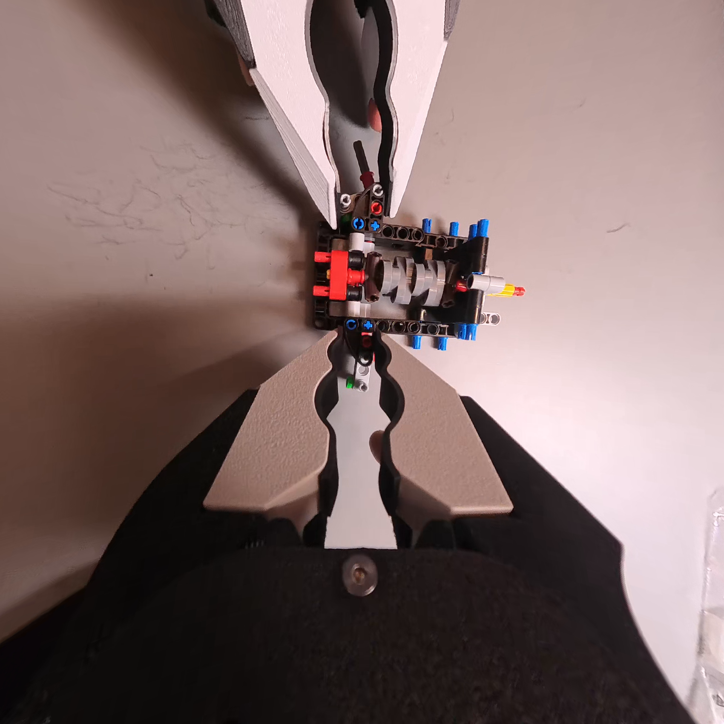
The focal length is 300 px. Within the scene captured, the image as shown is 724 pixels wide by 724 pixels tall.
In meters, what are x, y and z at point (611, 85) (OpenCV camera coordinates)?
(0.150, -0.166, 0.182)

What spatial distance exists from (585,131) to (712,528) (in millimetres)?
293

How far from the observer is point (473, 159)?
176mm

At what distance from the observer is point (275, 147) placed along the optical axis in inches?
6.38

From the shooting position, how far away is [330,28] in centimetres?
16.0

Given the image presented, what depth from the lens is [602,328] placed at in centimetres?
19.8

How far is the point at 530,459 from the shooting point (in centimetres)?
7.4

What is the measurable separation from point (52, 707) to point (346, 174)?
7.84 inches

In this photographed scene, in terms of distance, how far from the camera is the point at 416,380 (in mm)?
101

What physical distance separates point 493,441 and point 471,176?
165mm

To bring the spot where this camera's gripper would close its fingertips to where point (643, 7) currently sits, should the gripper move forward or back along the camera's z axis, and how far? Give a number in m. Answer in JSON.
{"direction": "forward", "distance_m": 0.027}

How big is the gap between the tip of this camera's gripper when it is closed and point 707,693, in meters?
0.38

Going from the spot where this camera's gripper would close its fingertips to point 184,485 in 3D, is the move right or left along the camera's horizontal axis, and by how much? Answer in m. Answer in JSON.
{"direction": "left", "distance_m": 0.039}

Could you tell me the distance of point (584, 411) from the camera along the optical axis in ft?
0.66

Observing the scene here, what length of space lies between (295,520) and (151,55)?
0.733 feet

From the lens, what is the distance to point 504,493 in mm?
66

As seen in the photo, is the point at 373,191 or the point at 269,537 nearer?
the point at 269,537

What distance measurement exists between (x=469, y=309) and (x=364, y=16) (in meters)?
0.13

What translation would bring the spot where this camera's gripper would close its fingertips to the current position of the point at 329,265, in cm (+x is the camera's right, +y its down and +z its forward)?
(-1.7, -3.7, 0.8)

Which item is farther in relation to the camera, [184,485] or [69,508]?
[69,508]

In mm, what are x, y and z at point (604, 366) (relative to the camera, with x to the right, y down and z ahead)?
(160, 3, 200)

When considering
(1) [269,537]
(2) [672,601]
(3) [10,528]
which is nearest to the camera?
(1) [269,537]

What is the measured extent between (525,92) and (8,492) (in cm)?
36.1

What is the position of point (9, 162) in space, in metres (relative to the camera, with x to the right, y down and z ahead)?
(-0.171, -0.096, 0.147)

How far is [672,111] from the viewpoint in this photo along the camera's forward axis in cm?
18.9

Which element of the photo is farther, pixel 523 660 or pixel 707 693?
pixel 707 693

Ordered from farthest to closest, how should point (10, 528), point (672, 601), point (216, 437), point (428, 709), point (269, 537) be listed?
1. point (672, 601)
2. point (10, 528)
3. point (216, 437)
4. point (269, 537)
5. point (428, 709)
